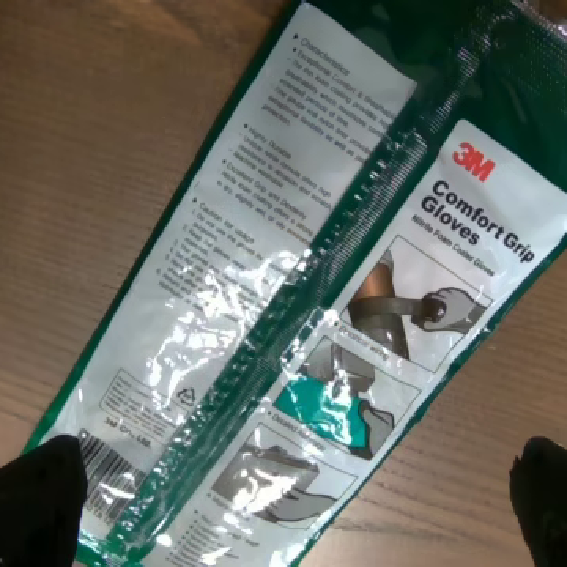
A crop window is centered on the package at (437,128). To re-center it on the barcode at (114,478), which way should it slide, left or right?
Left
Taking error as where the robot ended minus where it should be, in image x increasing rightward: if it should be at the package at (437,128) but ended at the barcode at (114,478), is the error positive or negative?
Negative
